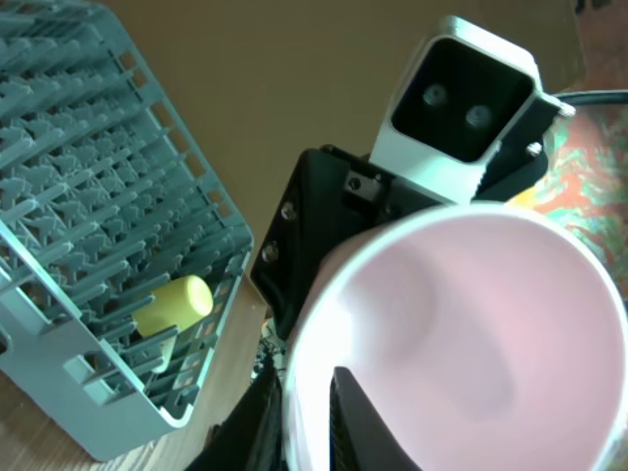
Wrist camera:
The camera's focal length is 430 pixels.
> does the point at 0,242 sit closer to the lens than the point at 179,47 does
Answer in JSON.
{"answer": true}
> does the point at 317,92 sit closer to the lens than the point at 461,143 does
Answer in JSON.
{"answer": false}
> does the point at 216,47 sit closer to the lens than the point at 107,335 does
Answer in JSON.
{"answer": false}
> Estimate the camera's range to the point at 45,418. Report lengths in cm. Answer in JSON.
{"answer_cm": 40.7}
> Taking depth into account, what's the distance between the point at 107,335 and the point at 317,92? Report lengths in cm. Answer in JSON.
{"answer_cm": 54.3}
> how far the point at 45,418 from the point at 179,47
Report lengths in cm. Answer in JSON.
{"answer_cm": 62.5}
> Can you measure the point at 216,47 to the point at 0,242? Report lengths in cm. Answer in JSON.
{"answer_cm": 54.2}
